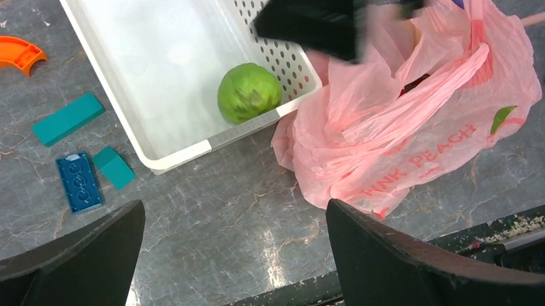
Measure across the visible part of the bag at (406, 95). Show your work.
Actual span: about 28.3 cm
Edges: (293, 171), (520, 21)
Span in pixels = sqrt((520 - 293)^2 + (171 - 21)^2) = 272 px
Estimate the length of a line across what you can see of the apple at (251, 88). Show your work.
Actual span: about 7.2 cm
Edges: (217, 104), (276, 78)
Span in pixels = sqrt((276 - 217)^2 + (104 - 78)^2) = 64 px
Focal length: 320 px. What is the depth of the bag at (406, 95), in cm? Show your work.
Distance = focal length * actual span / span in pixels = 320 * 28.3 / 272 = 33.3 cm
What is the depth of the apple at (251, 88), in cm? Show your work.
Distance = focal length * actual span / span in pixels = 320 * 7.2 / 64 = 36.0 cm
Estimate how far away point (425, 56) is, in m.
0.331
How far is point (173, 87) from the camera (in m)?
0.395
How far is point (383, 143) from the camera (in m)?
0.281
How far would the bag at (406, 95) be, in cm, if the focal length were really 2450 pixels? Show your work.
Distance = focal length * actual span / span in pixels = 2450 * 28.3 / 272 = 254.9 cm
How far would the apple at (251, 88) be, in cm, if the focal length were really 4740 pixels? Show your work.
Distance = focal length * actual span / span in pixels = 4740 * 7.2 / 64 = 533.2 cm
